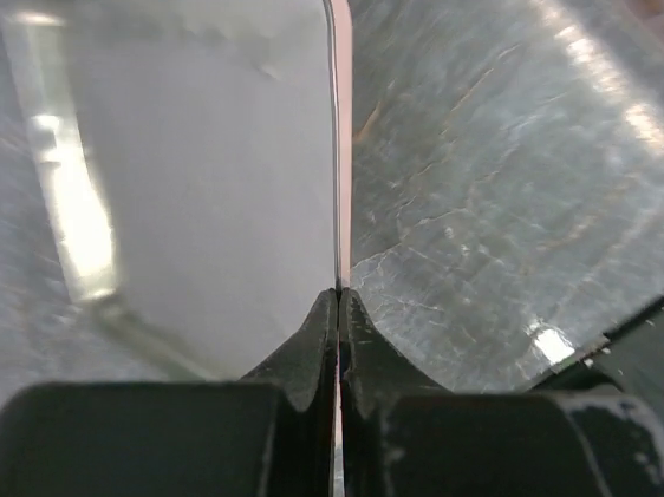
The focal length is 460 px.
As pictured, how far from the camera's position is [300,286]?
26.3cm

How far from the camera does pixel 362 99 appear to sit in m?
0.22

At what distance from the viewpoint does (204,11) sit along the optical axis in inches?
8.39

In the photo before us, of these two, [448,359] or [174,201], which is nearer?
[174,201]

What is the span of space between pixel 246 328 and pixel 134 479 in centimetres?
25.6

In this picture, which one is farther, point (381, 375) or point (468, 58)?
point (468, 58)

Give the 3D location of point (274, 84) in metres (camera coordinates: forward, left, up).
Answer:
(0.221, 0.027, 0.079)

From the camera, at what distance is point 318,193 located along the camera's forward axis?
0.24 meters

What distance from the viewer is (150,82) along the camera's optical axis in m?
0.23

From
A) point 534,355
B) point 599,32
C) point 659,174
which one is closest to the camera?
point 599,32

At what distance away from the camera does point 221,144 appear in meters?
0.24

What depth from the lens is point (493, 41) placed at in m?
0.21

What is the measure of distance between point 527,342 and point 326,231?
13.8cm

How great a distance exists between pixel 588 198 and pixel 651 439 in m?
0.24

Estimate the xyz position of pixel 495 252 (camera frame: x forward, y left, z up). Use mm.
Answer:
(251, -90, -2)

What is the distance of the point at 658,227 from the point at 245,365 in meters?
0.25

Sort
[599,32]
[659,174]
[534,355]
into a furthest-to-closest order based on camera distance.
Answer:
1. [534,355]
2. [659,174]
3. [599,32]

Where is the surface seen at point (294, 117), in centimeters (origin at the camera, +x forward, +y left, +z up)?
(22.5, 1.8, 6.4)

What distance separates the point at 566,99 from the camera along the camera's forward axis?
0.712 ft

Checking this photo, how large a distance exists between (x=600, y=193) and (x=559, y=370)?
113 mm

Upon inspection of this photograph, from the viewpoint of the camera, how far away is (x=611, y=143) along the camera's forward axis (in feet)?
0.73

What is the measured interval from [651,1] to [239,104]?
7.12 inches

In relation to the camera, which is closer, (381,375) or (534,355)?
(381,375)
